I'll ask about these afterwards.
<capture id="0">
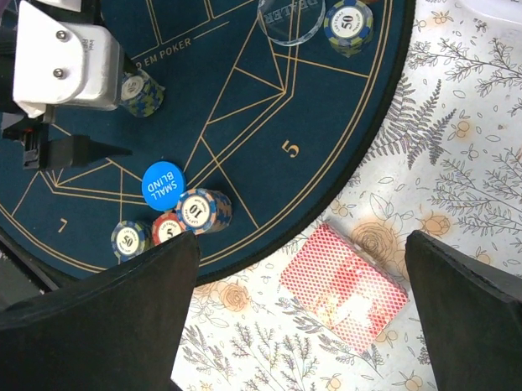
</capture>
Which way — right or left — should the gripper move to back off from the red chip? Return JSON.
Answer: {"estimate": "right"}
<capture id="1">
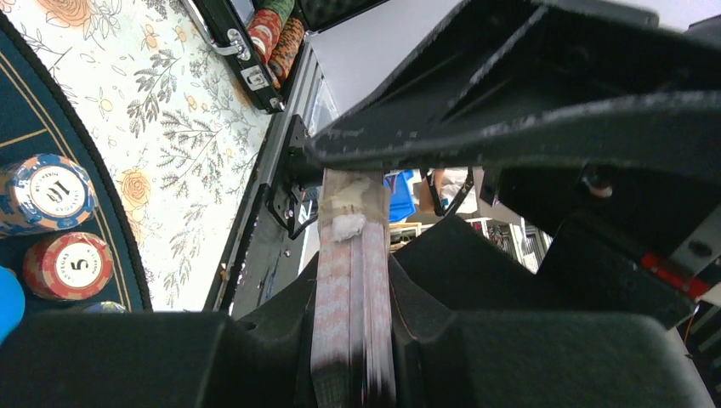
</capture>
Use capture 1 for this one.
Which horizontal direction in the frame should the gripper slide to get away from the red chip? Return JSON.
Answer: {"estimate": "right"}
